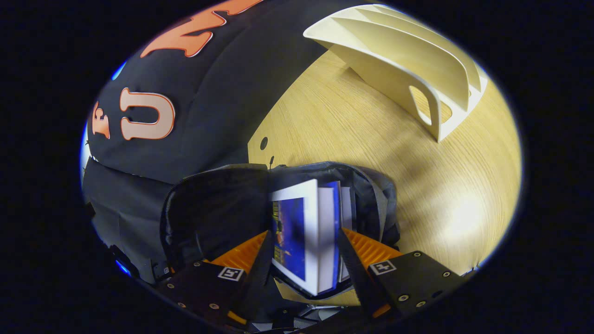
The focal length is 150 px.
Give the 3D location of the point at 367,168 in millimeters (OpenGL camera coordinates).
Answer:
(114, 4, -226)

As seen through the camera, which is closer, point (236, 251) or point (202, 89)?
point (236, 251)

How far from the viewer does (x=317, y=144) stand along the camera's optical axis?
13.65 inches

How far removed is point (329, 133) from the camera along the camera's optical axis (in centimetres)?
31.9

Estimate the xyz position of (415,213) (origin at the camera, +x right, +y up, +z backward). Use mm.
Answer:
(172, -70, -159)

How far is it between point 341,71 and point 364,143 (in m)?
0.258

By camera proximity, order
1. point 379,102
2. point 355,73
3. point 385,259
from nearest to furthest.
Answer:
point 385,259 → point 379,102 → point 355,73

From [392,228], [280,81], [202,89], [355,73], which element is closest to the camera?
[392,228]

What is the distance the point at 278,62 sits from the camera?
0.385 m

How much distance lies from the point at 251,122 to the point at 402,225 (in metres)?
0.682

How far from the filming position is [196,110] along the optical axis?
1.404 feet

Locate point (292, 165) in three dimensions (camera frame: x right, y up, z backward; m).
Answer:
(-0.016, 0.017, -0.411)

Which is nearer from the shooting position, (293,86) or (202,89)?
(202,89)

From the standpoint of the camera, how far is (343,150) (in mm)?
284

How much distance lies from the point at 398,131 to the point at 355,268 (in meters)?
0.231

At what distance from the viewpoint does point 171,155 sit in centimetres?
54.4

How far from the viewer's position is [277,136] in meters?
0.502

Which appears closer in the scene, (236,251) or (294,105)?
(236,251)

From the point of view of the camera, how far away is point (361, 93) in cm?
25.8

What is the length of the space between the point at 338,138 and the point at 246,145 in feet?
1.974

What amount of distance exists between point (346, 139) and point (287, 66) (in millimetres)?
404

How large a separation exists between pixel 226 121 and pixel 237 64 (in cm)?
28.6

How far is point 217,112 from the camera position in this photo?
0.491 m
